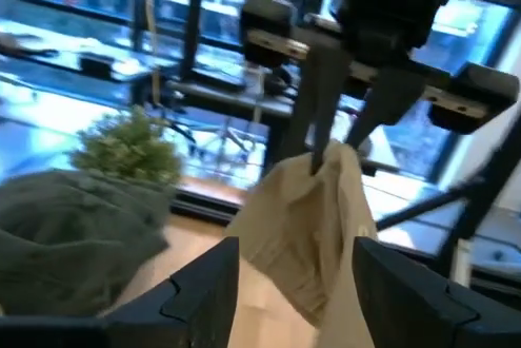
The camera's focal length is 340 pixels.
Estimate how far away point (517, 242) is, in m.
2.577
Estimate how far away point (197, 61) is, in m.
1.110
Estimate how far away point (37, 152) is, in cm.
247.7
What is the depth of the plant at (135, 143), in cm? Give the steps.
Actual size ≈ 15.4 cm
Opposite edges: (78, 136), (175, 148)
Apparent size = √((175 − 78)² + (148 − 136)²) = 98 px
Depth = focal length × actual size ÷ apparent size = 340 × 15.4 ÷ 98 = 53.4 cm
